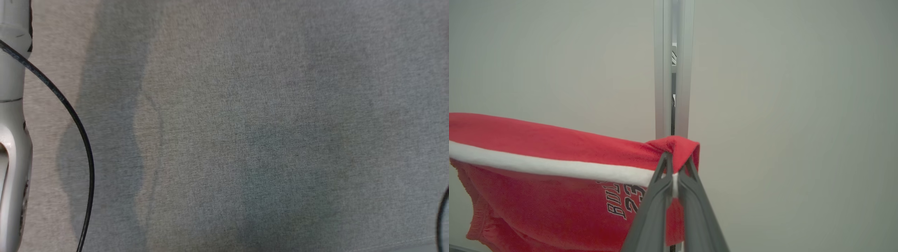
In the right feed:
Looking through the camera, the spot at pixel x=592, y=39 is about 37.0 centimetres away.
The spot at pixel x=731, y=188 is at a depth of 41.3 centimetres.
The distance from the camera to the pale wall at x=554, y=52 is 39.0 centimetres.
